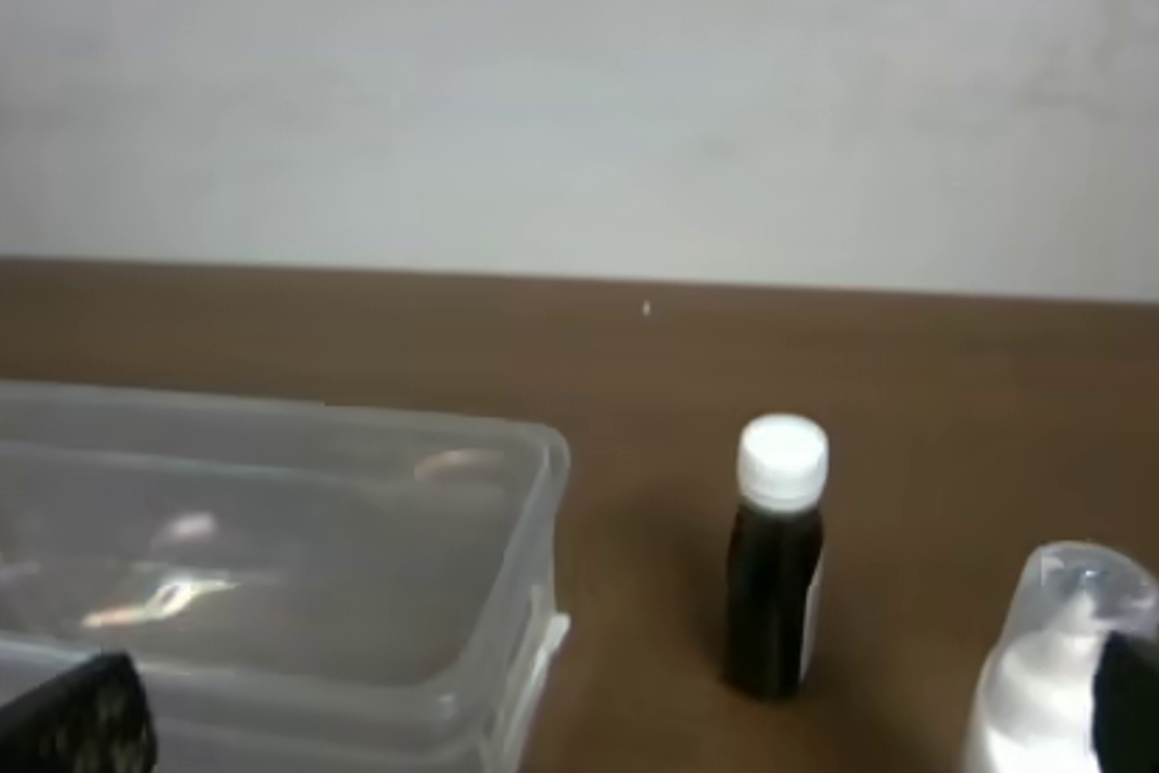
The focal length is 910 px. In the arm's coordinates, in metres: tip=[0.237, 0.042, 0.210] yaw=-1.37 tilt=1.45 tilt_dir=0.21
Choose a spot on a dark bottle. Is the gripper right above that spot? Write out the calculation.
Dark bottle: pixel (774, 561)
Going straight down, the gripper lands: below the picture
Error right in the picture ≈ 0.057 m
Error up in the picture ≈ 0.174 m
Picture right, in the arm's axes = (cos(yaw), sin(yaw)) = (cos(-1.37), sin(-1.37)) = (0.199, -0.980)
Picture up, in the arm's axes = (-sin(yaw), cos(yaw)) = (0.980, 0.199)
Move = error right × picture right + error up × picture up = 0.057 × (0.199, -0.980) + 0.174 × (0.980, 0.199) = (0.182, -0.021) m
Goal = tip + move = (0.237, 0.042) + (0.182, -0.021) = (0.419, 0.021) m
Length of the move = √(0.182² + (-0.021)²) = 0.183 m
Lined up (within 0.02 m)? 0.183 ≥ 0.02, so no
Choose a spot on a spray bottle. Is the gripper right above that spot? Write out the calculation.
Spray bottle: pixel (1048, 704)
Going straight down, the gripper lands: below the picture
Error right in the picture ≈ 0.101 m
Error up in the picture ≈ 0.076 m
Picture right, in the arm's axes = (cos(yaw), sin(yaw)) = (cos(-1.37), sin(-1.37)) = (0.199, -0.980)
Picture up, in the arm's axes = (-sin(yaw), cos(yaw)) = (0.980, 0.199)
Move = error right × picture right + error up × picture up = 0.101 × (0.199, -0.980) + 0.076 × (0.980, 0.199) = (0.095, -0.084) m
Goal = tip + move = (0.237, 0.042) + (0.095, -0.084) = (0.332, -0.042) m
Length of the move = √(0.095² + (-0.084)²) = 0.127 m
Lined up (within 0.02 m)? 0.127 ≥ 0.02, so no
